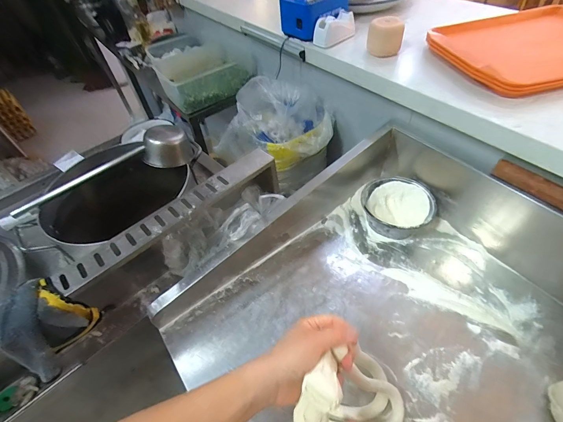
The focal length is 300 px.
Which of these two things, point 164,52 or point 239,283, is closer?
point 239,283

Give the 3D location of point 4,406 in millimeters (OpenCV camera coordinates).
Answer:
(-495, 349, 535)

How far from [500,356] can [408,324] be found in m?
0.165

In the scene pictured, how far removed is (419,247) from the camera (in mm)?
717

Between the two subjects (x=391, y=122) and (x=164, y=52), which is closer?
(x=391, y=122)

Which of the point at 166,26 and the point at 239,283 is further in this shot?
the point at 166,26

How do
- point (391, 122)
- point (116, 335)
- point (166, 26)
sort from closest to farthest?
1. point (116, 335)
2. point (391, 122)
3. point (166, 26)

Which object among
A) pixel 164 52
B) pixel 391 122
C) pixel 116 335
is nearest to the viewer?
pixel 116 335

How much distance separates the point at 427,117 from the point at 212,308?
0.633m

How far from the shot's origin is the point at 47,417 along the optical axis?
596mm

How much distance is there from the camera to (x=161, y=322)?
0.619 metres

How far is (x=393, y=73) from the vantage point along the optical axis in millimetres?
702

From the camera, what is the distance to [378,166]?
811mm

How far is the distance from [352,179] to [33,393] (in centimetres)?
79.4

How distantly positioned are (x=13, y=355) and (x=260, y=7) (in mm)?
1673

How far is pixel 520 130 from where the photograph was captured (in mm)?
529

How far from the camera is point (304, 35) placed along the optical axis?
2.655 ft

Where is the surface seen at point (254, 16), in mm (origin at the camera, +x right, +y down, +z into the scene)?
(-139, -986, 1521)

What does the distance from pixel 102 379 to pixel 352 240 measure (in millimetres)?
641

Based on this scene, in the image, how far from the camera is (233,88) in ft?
3.754

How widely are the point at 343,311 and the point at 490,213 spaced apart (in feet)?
1.461

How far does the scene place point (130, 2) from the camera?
59.13 inches

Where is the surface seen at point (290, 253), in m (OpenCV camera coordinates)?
(0.022, 0.103, 0.726)
